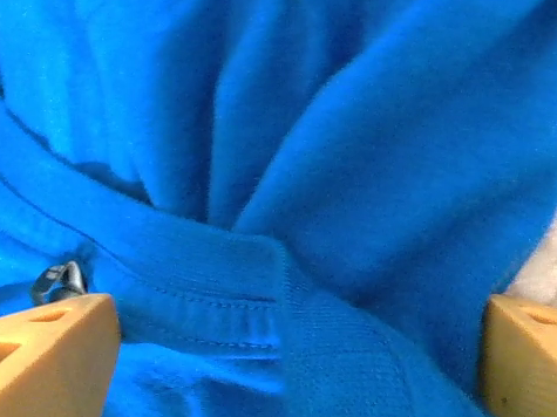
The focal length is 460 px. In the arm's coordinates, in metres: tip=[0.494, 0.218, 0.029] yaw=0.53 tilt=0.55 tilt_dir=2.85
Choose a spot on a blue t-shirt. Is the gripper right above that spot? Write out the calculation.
Blue t-shirt: pixel (264, 97)
Spot straight below the gripper: (295, 316)
Gap right in the picture ≈ -0.009 m
Gap up in the picture ≈ 0.045 m
Picture right, in the arm's axes = (cos(yaw), sin(yaw)) = (cos(0.53), sin(0.53)) = (0.863, 0.506)
Picture up, in the arm's axes = (-sin(yaw), cos(yaw)) = (-0.506, 0.863)
Move = gap right × picture right + gap up × picture up = -0.009 × (0.863, 0.506) + 0.045 × (-0.506, 0.863) = (-0.031, 0.034) m
New position = tip + move = (0.494, 0.218) + (-0.031, 0.034) = (0.463, 0.252) m
Distance to move = √((-0.031)² + 0.034²) = 0.046 m
Lined up (within 0.02 m)? 0.046 ≥ 0.02, so no
